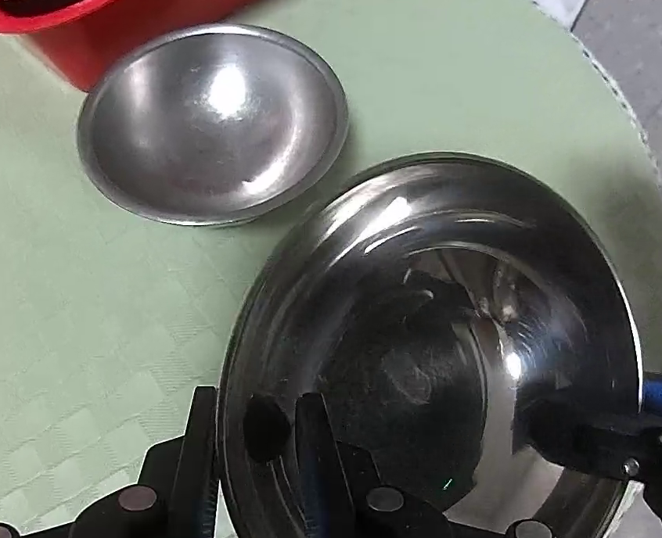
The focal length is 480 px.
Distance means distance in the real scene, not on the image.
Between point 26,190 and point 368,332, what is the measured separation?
0.22 m

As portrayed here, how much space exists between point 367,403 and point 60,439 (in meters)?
0.15

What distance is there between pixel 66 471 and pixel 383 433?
0.15 metres

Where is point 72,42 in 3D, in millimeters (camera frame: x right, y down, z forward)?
(-141, -129, 222)

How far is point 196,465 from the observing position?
8.3 cm

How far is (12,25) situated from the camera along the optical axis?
0.18 m

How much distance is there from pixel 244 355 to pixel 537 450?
0.11 m

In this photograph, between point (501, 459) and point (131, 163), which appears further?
point (131, 163)

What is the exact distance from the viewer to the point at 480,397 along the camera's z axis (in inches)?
6.38

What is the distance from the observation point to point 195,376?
219 mm

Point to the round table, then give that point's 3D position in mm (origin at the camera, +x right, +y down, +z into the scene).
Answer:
(5, 299), at (-173, 18, 216)

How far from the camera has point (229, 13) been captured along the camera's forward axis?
31.8cm

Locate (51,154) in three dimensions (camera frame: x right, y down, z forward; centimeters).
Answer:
(-16.9, -7.1, 25.5)

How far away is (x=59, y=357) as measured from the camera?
21.1 centimetres

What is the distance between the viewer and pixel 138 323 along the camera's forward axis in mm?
226

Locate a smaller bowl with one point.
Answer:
(212, 127)

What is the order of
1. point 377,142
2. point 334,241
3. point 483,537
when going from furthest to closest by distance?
1. point 377,142
2. point 334,241
3. point 483,537

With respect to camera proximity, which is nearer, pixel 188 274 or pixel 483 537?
pixel 483 537

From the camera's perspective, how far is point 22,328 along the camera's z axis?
213 millimetres
